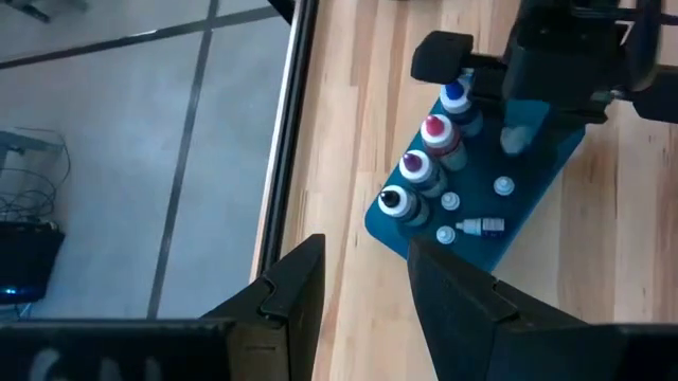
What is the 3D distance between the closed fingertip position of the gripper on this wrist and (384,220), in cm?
23.3

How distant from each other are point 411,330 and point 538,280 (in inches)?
5.42

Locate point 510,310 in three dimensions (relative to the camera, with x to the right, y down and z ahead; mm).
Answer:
(31, 22, 63)

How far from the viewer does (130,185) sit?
2.029 m

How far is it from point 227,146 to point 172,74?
72.4 cm

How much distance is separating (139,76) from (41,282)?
1464 mm

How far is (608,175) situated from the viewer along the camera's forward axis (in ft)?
1.045

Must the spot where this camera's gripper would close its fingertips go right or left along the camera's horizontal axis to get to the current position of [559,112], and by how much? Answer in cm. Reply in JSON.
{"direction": "right", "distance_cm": 14.6}

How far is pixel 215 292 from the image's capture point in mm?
1603

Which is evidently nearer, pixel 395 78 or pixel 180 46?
pixel 395 78

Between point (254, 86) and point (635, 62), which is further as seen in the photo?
point (254, 86)

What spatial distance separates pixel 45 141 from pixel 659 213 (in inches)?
135.06

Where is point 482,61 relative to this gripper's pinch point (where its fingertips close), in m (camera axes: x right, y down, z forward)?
(0.098, -0.121, 0.153)

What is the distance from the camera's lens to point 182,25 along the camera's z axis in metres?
2.109

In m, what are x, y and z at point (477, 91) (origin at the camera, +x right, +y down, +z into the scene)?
(0.104, -0.078, 0.262)

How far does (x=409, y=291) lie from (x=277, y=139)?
0.267 meters

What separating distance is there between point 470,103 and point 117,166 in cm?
237.1

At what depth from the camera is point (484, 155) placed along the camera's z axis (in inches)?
14.00

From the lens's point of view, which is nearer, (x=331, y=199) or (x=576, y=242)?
(x=576, y=242)

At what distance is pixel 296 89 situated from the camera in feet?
1.576

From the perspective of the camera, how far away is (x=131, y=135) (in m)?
2.118

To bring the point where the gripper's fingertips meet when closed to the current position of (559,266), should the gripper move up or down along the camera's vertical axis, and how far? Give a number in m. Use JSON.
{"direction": "down", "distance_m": 0.050}

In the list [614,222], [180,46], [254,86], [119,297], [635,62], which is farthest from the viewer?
[180,46]

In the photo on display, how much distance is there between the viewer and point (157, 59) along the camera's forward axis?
215.2 cm

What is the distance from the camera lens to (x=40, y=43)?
2.922 metres

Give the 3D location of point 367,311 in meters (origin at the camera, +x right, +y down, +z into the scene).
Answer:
(0.030, 0.136, 0.396)

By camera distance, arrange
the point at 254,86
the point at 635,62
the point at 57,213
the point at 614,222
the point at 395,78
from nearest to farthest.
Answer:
the point at 635,62, the point at 614,222, the point at 395,78, the point at 254,86, the point at 57,213
